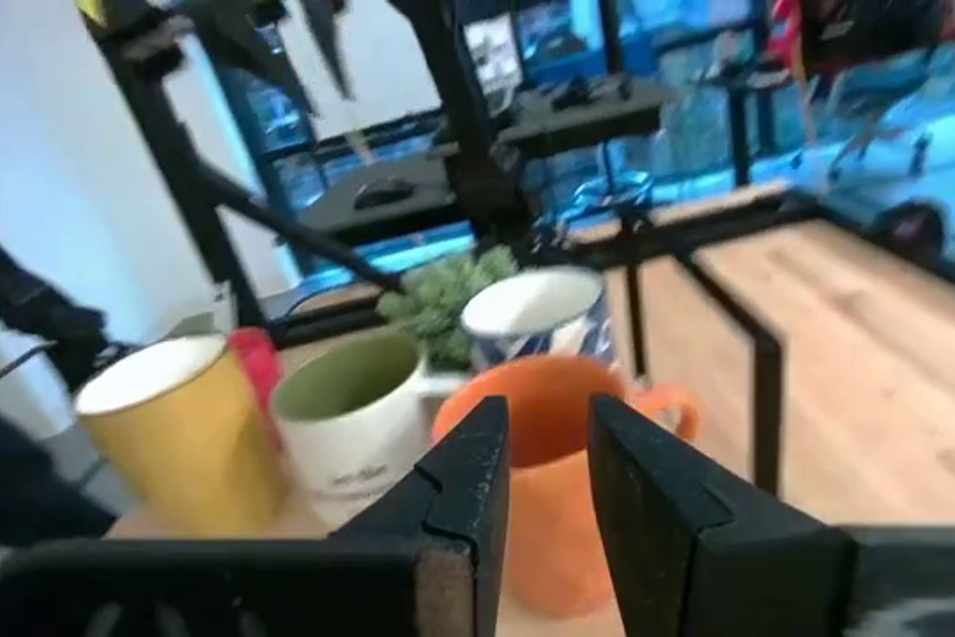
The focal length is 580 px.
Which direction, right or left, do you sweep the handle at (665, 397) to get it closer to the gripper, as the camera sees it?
left
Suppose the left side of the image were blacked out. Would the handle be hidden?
no
